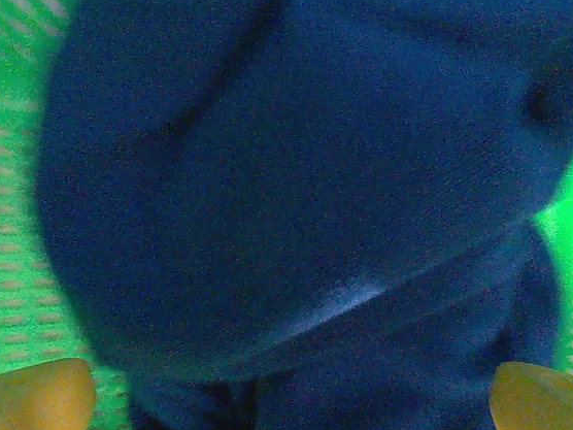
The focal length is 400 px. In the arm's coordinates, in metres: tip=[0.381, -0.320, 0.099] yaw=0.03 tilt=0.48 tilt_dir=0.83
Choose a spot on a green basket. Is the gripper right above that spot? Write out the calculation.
Green basket: at (13, 317)
Where the gripper would land: (226, 291)
Gap right in the picture ≈ -0.079 m
Gap up in the picture ≈ -0.004 m
Picture right, in the arm's axes = (cos(yaw), sin(yaw)) = (cos(0.03), sin(0.03)) = (1.000, 0.030)
Picture up, in the arm's axes = (-sin(yaw), cos(yaw)) = (-0.030, 1.000)
Move = gap right × picture right + gap up × picture up = -0.079 × (1.000, 0.030) + (-0.004) × (-0.030, 1.000) = (-0.079, -0.006) m
Goal = tip + move = (0.381, -0.320) + (-0.079, -0.006) = (0.302, -0.326) m
Length of the move = √((-0.079)² + (-0.006)²) = 0.079 m
Lined up (within 0.02 m)? 0.079 ≥ 0.02, so no
